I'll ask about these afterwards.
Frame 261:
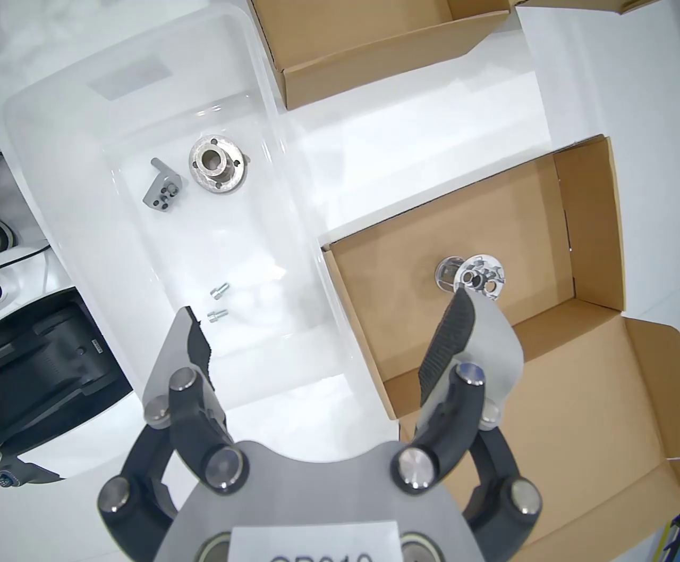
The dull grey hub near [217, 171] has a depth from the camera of 255 mm.
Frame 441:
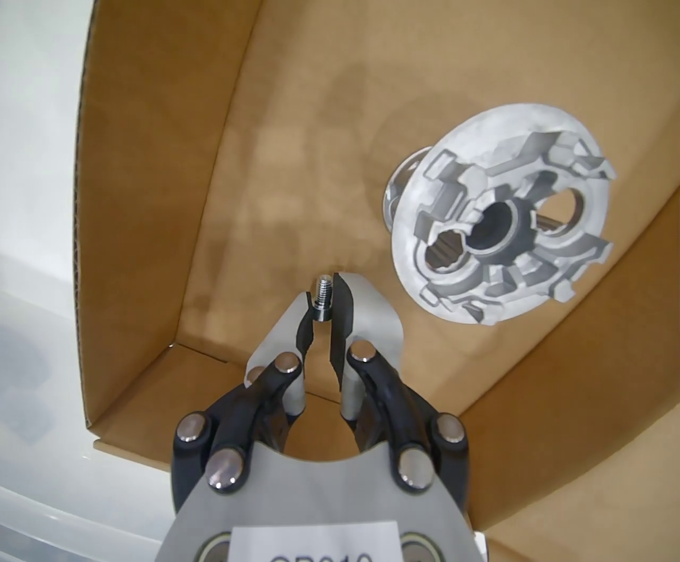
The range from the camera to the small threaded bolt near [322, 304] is 124 mm.
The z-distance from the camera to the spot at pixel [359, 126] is 104 mm.
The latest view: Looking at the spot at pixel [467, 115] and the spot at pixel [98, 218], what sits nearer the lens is the spot at pixel [98, 218].
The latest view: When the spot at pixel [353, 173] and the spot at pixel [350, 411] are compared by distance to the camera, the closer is the spot at pixel [350, 411].
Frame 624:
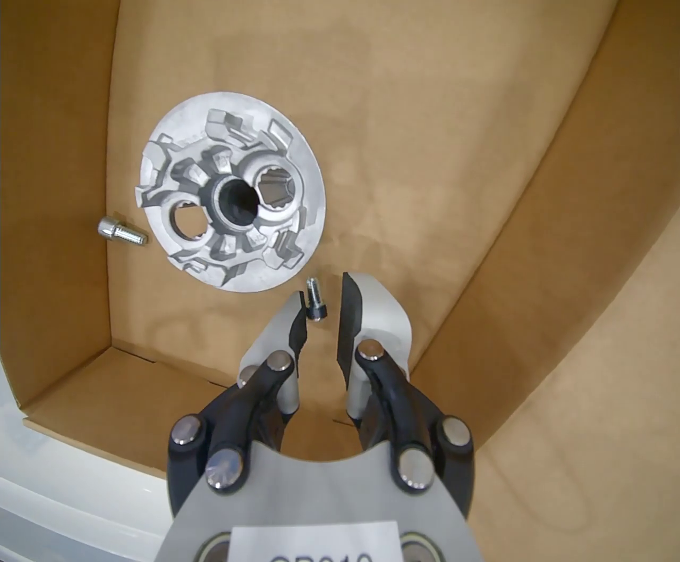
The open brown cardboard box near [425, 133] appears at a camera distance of 115 mm.
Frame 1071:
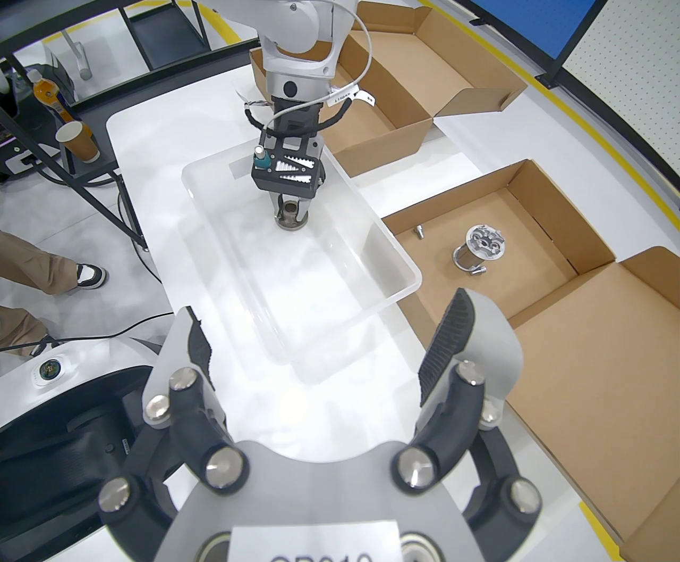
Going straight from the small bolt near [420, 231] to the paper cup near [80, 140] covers 887 mm.
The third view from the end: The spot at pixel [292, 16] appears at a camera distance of 85 mm.
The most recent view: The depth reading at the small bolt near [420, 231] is 419 mm.
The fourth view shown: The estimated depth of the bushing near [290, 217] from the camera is 402 mm.
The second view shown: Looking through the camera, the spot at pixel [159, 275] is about 105 mm away.
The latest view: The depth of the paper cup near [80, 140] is 620 mm.
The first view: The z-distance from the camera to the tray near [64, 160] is 254 mm.
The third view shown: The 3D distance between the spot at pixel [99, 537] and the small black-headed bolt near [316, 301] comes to 539 mm.
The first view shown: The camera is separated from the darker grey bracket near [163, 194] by 260 mm.
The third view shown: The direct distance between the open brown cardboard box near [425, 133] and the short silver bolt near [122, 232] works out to 165 mm.
